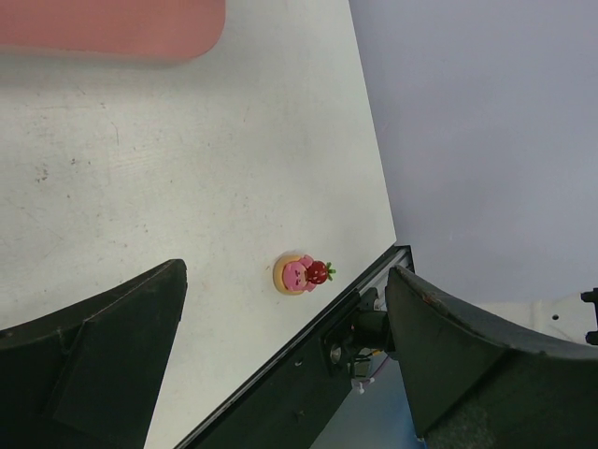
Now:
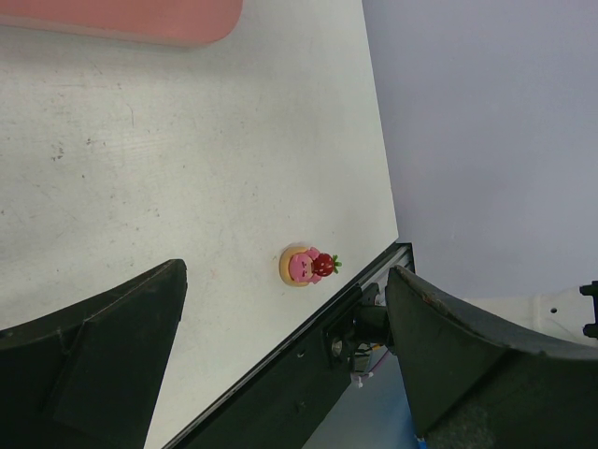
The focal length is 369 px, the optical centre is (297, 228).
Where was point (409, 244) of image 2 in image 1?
[408, 247]
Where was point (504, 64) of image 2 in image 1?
[493, 64]
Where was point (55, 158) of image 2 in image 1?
[39, 180]
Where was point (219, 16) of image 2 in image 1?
[201, 31]
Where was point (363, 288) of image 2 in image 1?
[361, 293]
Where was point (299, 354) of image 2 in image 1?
[297, 363]
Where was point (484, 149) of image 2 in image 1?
[478, 149]
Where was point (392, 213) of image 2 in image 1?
[389, 217]
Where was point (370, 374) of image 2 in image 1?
[371, 380]
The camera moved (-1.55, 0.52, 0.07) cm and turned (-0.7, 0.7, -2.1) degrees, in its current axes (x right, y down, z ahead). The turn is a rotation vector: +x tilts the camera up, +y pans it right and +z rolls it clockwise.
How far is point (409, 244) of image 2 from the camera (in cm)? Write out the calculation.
Match in image 1: (408, 247)
Lens distortion: small
With the camera's turn undone = (408, 247) rotated by (0.7, -0.7, 2.1) degrees = (402, 246)
Parallax in x = 402 - 409 = -7 px, too small to triangulate
Estimated depth ~ 85.3 cm
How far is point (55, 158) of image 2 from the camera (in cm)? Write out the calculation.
Match in image 1: (39, 180)
Lens distortion: small
With the camera's turn undone = (39, 180) rotated by (0.7, -0.7, 2.1) degrees = (34, 165)
Parallax in x = 34 - 55 = -21 px
Pixels from centre = 34 - 297 = -263 px
Depth = (focal length * move right - pixels from centre * move ahead) / parallax = (369 * (-1.55) - (-263) * 0.07) / (-21) = (-571.95 - (-18.41)) / (-21) = -553.54 / (-21) = 26.4 cm
